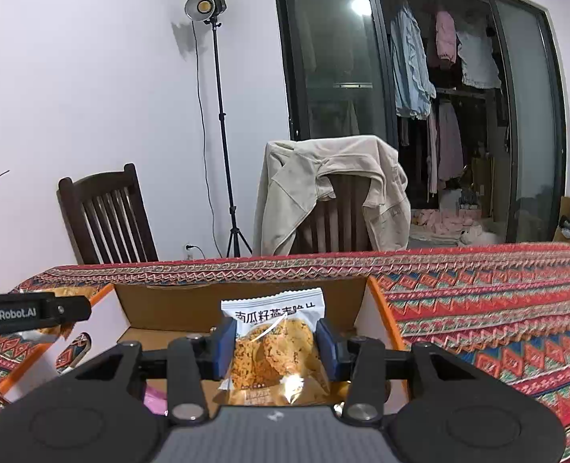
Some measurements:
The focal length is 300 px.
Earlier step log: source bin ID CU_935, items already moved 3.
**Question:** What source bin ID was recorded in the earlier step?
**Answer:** CU_935

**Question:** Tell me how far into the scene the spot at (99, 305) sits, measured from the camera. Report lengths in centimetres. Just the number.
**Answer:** 30.8

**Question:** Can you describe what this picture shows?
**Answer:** A black gripper holds a shiny orange and white package in front of an open box on a table with a red patterned cloth, with chairs, a lamp stand and a wardrobe of hanging clothes behind.

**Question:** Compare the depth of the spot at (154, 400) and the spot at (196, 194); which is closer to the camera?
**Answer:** spot at (154, 400)

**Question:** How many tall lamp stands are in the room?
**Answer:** One

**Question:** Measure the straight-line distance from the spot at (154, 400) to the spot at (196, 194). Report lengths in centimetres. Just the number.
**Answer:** 150.4

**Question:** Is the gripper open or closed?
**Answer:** Closed on a package

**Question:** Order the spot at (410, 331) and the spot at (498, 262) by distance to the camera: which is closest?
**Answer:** spot at (410, 331)

